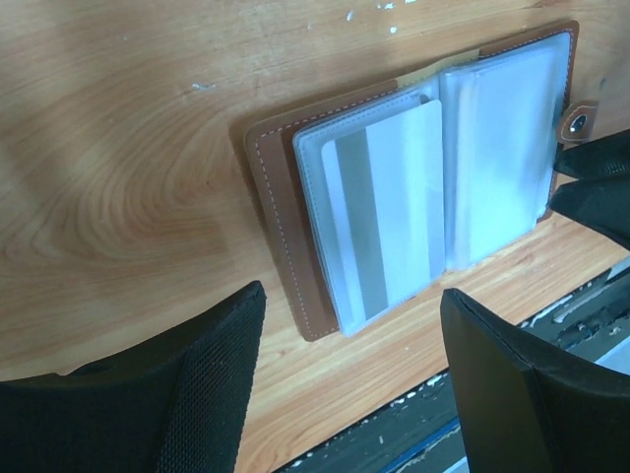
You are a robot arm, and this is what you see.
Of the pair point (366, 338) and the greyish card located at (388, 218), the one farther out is point (366, 338).
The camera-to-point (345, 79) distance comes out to 15 cm.
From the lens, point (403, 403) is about 26 cm away.
